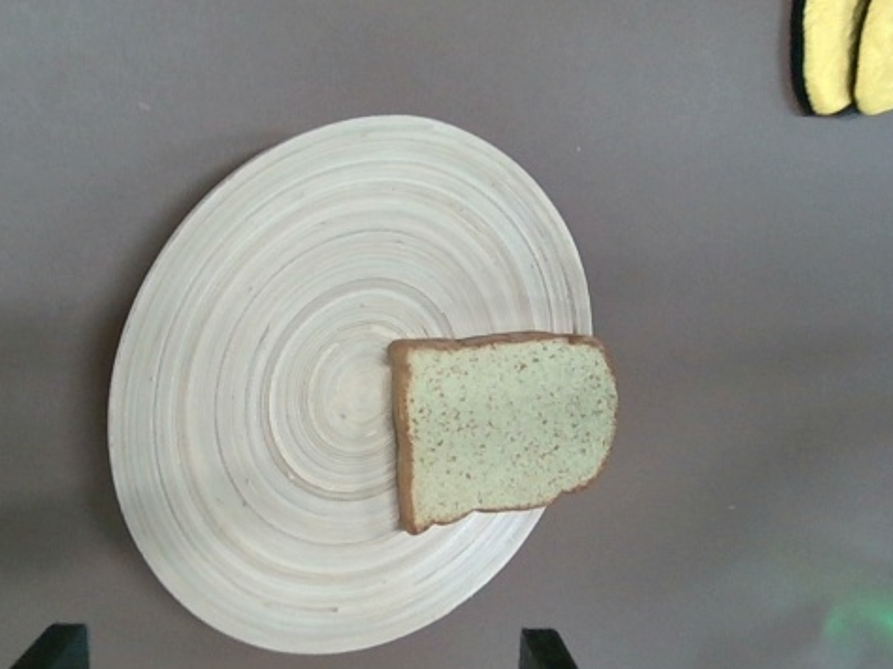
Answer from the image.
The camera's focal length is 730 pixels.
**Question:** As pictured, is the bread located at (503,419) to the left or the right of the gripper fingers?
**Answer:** right

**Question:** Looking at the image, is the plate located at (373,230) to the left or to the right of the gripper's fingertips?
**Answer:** right

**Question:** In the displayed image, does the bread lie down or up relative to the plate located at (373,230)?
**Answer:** down

